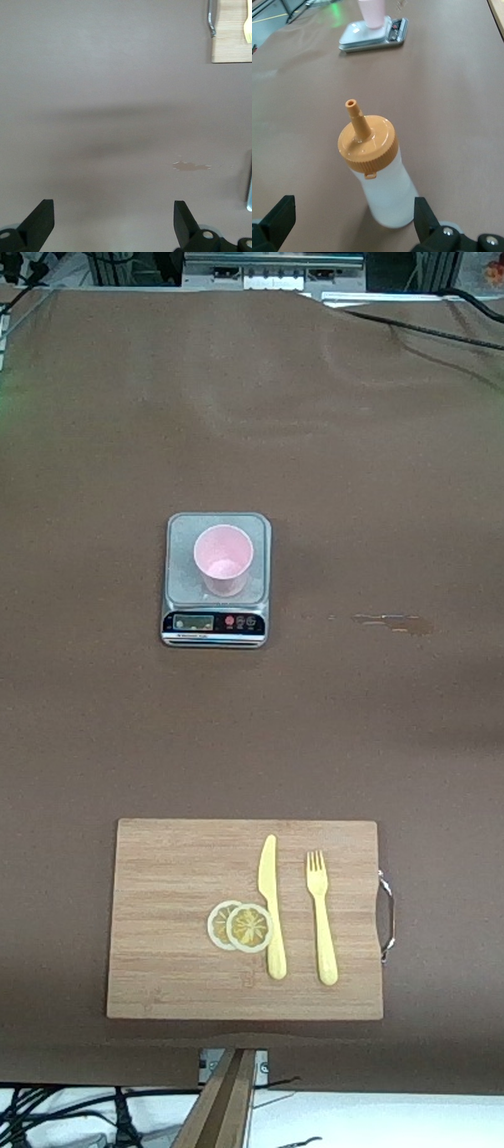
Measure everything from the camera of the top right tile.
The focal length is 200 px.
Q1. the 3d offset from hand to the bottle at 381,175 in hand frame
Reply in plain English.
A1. The TCP reaches the bottle at 381,175 after a tool-frame translation of 2.2 centimetres right, 1.4 centimetres up and 1.9 centimetres forward.

